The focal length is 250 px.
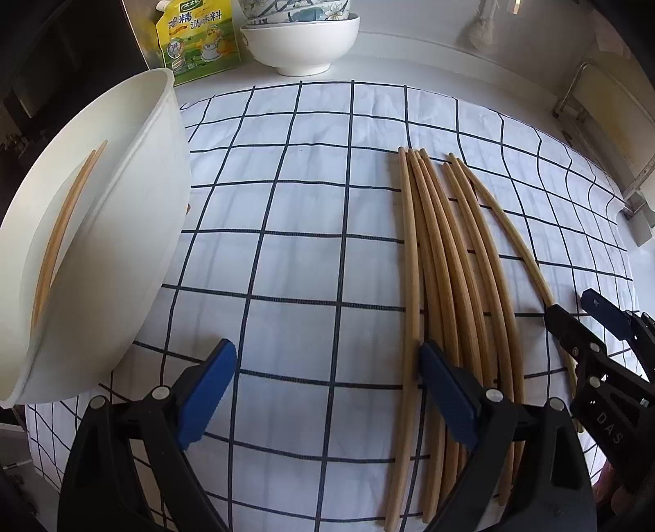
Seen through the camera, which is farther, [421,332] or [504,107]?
[504,107]

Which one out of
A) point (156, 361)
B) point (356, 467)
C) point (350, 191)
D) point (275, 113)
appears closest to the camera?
point (356, 467)

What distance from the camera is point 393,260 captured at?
132 mm

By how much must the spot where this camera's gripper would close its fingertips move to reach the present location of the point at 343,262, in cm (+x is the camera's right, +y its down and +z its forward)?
(0.9, -4.1, 0.2)

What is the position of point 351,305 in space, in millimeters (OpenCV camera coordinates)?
(12, 15, 123)

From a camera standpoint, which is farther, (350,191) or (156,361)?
(350,191)

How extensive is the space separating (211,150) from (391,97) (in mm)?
158

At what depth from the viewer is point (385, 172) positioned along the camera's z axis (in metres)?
0.157

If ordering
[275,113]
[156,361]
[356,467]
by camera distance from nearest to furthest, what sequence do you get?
[356,467], [156,361], [275,113]

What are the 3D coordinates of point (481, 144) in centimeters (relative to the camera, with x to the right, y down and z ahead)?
(13.6, -11.4, 16.8)

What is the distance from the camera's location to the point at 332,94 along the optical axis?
17.7 centimetres

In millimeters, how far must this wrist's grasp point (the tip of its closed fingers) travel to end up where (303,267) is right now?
40

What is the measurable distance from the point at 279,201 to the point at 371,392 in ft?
0.391

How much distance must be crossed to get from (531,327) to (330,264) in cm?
13.3

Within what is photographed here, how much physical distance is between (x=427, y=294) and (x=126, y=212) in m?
0.145

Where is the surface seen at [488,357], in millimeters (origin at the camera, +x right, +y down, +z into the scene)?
(87, 44, 109)

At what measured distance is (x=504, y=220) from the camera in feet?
0.463

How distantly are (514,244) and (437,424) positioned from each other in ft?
0.414

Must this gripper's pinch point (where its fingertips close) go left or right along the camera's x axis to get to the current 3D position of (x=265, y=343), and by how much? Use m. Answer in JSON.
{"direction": "left", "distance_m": 0.030}

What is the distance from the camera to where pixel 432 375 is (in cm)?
9.5

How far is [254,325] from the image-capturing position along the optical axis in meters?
0.121

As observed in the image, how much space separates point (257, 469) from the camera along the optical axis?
93 mm

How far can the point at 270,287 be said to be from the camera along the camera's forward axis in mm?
128

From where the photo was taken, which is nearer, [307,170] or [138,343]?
[138,343]

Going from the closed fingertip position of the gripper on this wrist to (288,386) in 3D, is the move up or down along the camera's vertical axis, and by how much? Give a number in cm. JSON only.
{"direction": "down", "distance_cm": 1.8}

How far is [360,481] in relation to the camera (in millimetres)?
90
